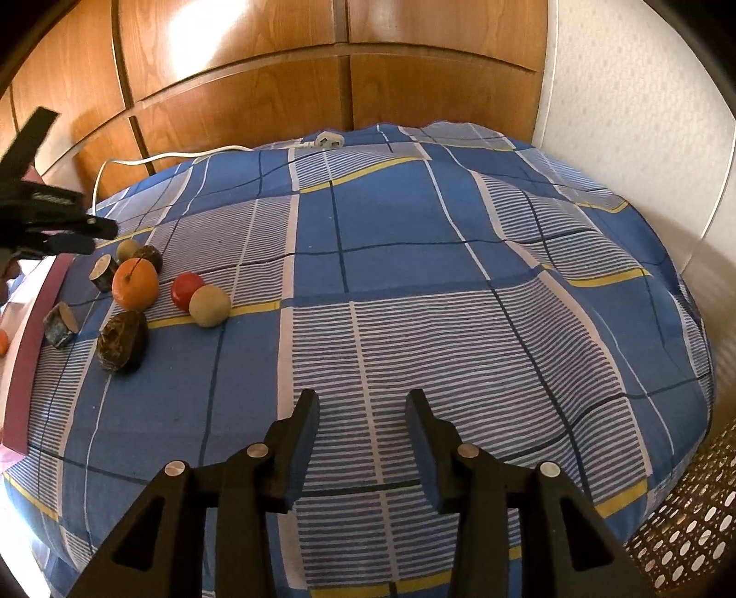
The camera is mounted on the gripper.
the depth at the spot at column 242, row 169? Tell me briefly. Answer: The z-distance from the camera to the spot at column 242, row 169 is 291 millimeters.
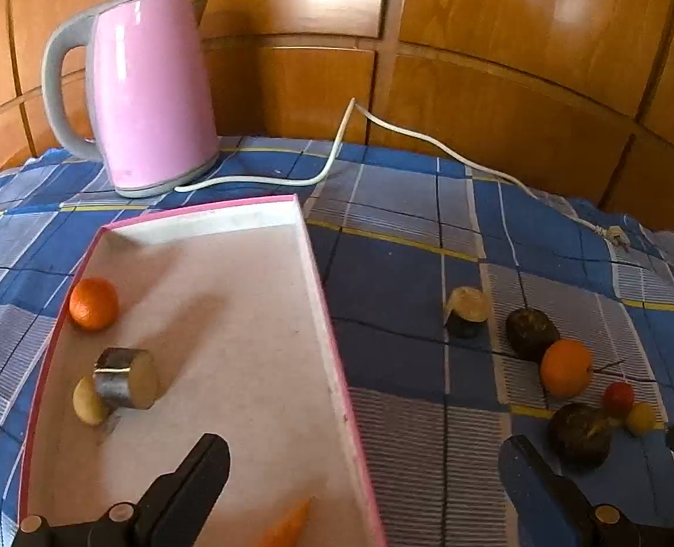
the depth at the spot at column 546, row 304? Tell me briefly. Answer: The z-distance from the camera to the spot at column 546, row 304 is 284 millimeters.
